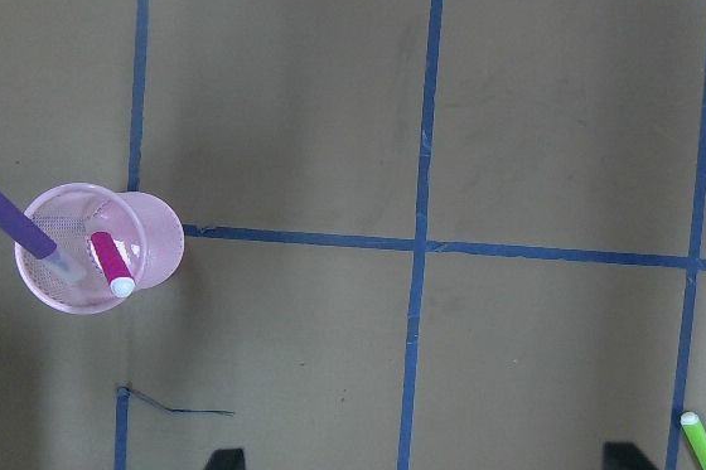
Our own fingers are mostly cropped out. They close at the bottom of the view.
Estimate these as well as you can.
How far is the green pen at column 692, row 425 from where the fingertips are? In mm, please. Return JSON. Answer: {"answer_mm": 444}
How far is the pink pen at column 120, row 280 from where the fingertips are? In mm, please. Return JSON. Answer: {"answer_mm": 294}
